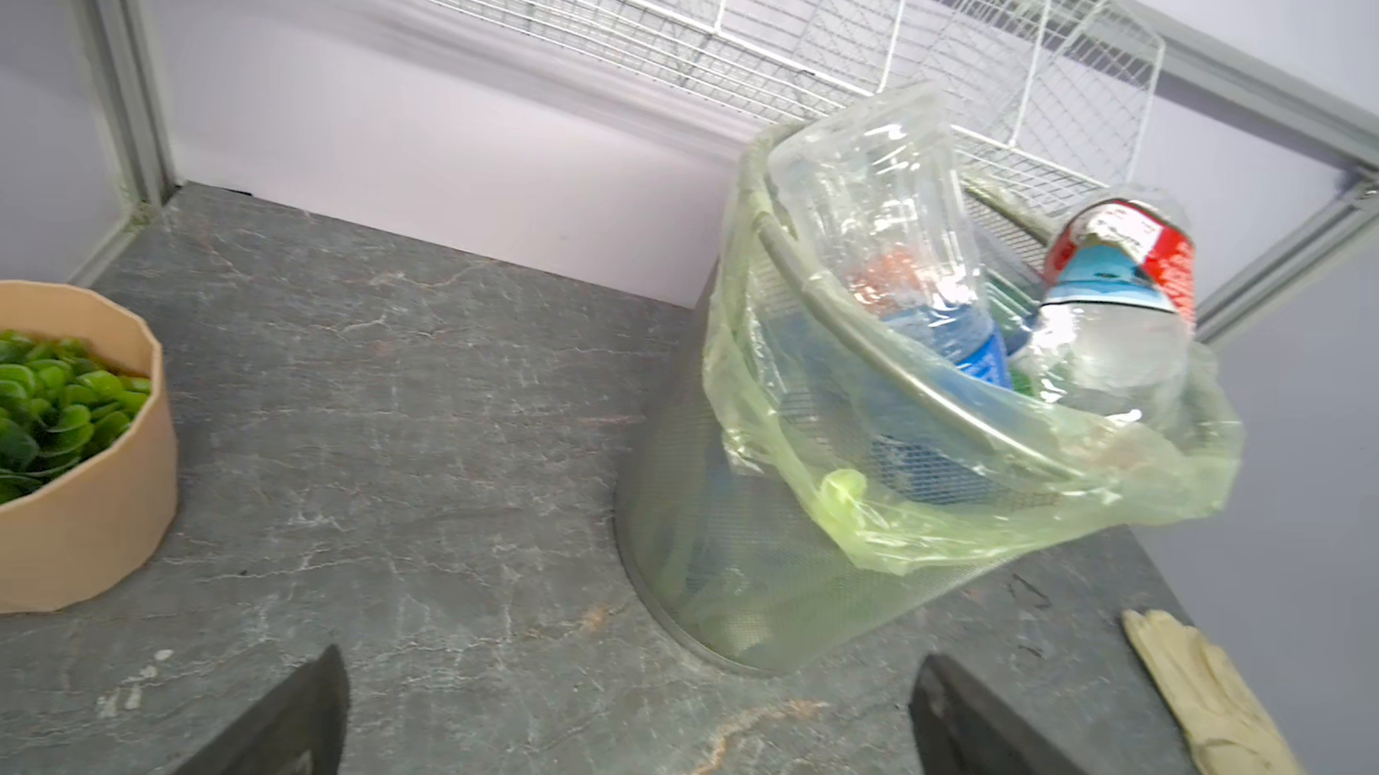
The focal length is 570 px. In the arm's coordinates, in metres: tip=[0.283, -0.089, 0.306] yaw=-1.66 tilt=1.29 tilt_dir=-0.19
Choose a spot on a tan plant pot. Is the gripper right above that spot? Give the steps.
Tan plant pot: at (34, 554)
Spot straight below the gripper: below the picture
Offset right in the picture ~ -0.206 m
Offset up in the picture ~ 0.106 m
Picture right, in the arm's axes = (cos(yaw), sin(yaw)) = (cos(-1.66), sin(-1.66)) = (-0.089, -0.996)
Picture up, in the arm's axes = (-sin(yaw), cos(yaw)) = (0.996, -0.089)
Move = offset right * picture right + offset up * picture up = -0.206 * (-0.089, -0.996) + 0.106 * (0.996, -0.089) = (0.124, 0.196) m
Goal = tip + move = (0.283, -0.089) + (0.124, 0.196) = (0.407, 0.107) m
Length of the move = sqrt(0.124**2 + 0.196**2) = 0.232 m
Lined up (within 0.02 m)? 0.232 >= 0.02, so no
